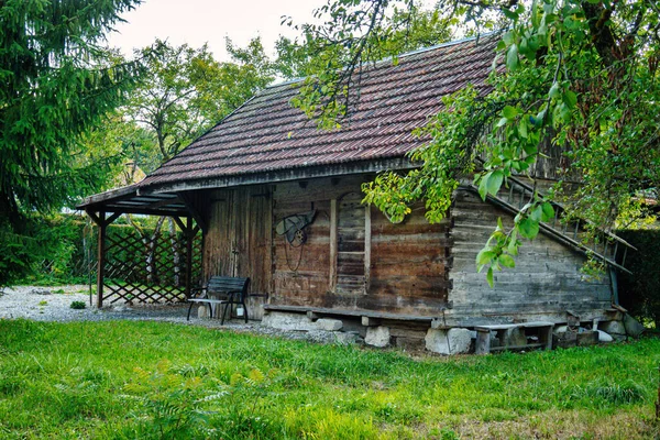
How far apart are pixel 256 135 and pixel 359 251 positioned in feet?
14.5

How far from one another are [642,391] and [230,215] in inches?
377

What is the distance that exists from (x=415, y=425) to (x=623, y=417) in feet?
5.79

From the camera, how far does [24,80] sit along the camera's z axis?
1097 centimetres

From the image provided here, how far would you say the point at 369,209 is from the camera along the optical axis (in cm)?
1078

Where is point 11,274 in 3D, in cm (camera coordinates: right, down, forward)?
(-531, 91, 1083)

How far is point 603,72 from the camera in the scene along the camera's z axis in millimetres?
4754

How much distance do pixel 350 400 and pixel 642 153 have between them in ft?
11.6

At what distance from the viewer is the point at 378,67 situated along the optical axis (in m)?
14.1

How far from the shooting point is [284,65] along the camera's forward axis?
27.2m

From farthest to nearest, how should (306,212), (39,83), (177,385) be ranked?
(306,212) → (39,83) → (177,385)

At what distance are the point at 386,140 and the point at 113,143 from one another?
57.4 feet

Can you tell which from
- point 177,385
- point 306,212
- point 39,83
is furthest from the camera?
point 306,212

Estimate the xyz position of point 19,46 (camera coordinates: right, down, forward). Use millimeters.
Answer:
(-4825, -2690, 10086)

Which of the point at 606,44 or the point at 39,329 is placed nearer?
the point at 606,44

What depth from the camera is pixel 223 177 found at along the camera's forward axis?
12477 millimetres

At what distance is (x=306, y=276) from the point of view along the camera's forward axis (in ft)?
39.4

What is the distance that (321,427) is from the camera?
493cm

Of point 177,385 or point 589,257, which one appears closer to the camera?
point 177,385

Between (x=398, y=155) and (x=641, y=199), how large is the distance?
3.26 metres

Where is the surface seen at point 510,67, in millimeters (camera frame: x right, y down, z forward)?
(616, -519, 2213)

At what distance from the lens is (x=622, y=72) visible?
6016 mm

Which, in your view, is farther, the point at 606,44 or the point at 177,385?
the point at 606,44
